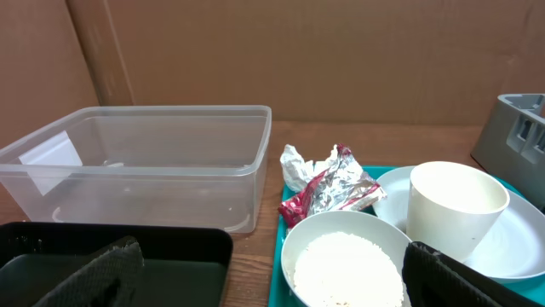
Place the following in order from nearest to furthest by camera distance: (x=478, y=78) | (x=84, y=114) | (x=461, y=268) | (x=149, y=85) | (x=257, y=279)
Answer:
(x=461, y=268), (x=257, y=279), (x=84, y=114), (x=478, y=78), (x=149, y=85)

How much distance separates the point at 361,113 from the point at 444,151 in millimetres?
181

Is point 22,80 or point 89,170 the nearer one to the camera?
point 89,170

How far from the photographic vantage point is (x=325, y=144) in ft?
1.716

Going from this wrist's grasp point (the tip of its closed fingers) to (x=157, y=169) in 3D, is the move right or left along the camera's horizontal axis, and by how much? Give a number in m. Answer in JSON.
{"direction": "left", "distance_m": 0.116}

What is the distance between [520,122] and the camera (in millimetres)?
369

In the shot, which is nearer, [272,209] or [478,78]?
[272,209]

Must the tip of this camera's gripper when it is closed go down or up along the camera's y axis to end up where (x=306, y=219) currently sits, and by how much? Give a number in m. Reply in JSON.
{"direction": "down", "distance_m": 0.032}

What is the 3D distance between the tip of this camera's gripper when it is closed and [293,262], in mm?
186

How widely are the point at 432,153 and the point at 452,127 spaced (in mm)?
138

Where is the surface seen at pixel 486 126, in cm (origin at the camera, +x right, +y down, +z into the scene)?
(33.9, -4.4, 43.5)

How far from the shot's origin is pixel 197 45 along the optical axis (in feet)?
1.948

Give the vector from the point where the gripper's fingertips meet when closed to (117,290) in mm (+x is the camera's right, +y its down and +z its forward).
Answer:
(-46, 7, -13)

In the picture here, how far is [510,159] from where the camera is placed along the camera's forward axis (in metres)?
0.382

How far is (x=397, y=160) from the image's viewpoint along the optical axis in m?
0.464

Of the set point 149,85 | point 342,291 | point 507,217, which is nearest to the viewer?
point 342,291

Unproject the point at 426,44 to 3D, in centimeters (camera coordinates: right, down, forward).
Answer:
(28.7, -20.5, 51.4)

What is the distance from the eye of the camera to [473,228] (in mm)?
231

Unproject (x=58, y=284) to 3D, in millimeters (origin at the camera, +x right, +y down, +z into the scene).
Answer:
(-48, 29, 61)

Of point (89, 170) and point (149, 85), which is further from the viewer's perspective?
point (149, 85)

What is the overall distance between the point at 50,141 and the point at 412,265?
471 millimetres

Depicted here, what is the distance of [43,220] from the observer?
344mm

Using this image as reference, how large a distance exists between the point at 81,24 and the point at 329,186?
682 millimetres

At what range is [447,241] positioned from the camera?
0.247m

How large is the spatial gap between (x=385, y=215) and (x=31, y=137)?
467 mm

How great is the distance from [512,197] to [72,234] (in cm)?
51.8

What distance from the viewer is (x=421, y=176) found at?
271 millimetres
